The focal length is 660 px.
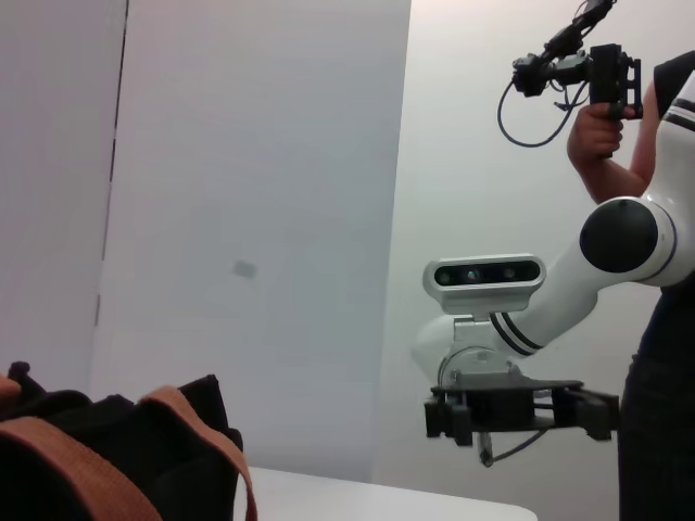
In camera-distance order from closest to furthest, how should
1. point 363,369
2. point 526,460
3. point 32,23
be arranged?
point 32,23 < point 363,369 < point 526,460

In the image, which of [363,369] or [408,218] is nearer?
[363,369]

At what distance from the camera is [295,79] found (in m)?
0.921

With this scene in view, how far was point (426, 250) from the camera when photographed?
222.8cm

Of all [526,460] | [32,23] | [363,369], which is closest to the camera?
[32,23]

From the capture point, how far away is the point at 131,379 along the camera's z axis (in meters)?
0.939

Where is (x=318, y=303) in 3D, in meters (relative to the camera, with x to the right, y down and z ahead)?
(-0.030, 0.055, 0.914)

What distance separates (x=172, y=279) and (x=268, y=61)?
1.098 feet

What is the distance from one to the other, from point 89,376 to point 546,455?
1606 mm

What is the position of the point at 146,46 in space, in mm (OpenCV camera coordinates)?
(-275, -309, 945)

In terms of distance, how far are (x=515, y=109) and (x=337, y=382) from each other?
1.529 meters

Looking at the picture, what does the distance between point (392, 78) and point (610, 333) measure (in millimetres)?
1632

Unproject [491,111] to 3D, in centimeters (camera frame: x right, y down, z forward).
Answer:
(49.6, -50.2, 218.5)

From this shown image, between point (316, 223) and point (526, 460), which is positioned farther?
point (526, 460)

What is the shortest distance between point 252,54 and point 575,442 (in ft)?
5.575

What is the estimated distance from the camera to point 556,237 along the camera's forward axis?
2203 mm

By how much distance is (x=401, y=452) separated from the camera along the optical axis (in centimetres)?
230.4

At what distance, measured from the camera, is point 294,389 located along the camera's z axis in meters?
0.913

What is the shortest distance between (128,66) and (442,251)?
4.752 ft

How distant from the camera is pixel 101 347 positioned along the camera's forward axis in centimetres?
94.4

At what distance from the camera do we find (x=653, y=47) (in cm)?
197.7

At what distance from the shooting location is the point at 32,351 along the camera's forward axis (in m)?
0.815
